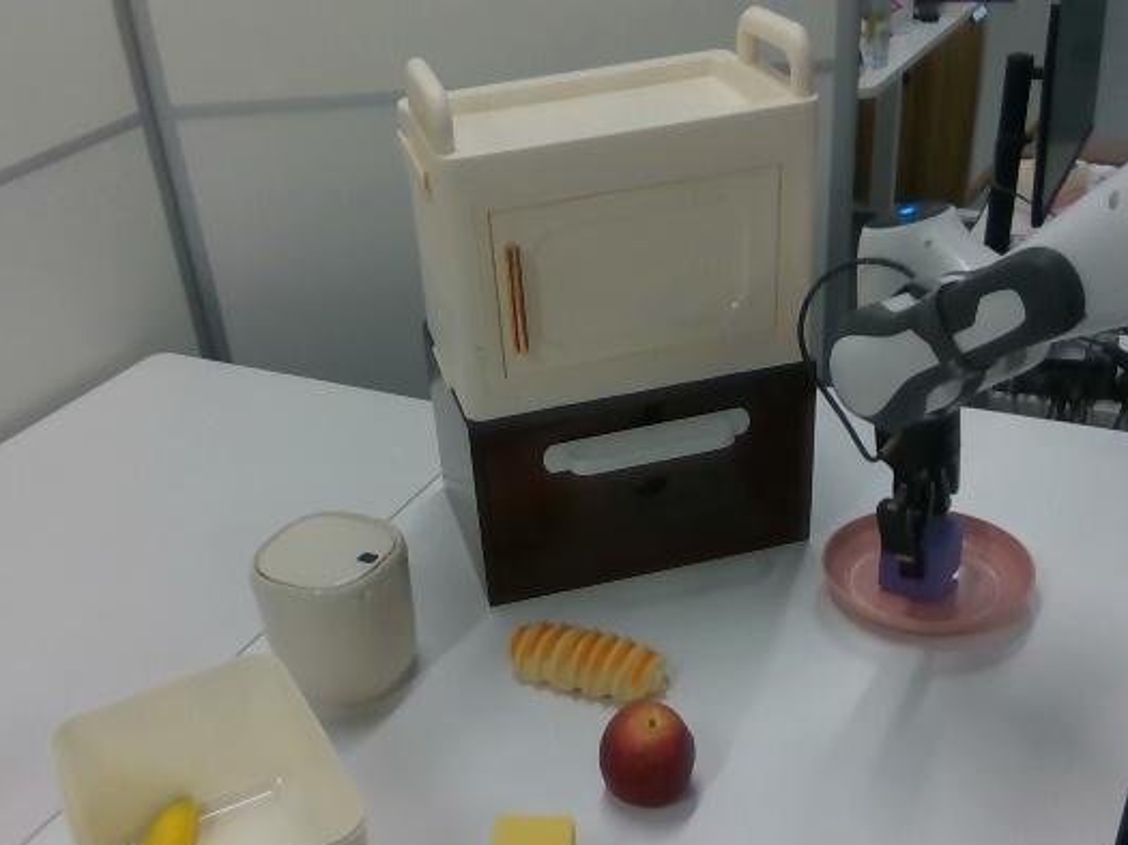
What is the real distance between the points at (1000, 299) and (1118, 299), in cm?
7.5
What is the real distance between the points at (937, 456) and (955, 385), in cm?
17.4
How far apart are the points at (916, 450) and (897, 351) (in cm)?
21.8
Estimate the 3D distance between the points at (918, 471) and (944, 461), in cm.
2.4
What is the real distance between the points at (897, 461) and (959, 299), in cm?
29.8
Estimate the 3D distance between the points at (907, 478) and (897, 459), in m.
0.021
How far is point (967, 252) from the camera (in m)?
1.045
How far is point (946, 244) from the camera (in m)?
1.051
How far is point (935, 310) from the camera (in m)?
0.929
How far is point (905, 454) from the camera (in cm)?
117.7
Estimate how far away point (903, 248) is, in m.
1.067
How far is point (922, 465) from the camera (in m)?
1.177
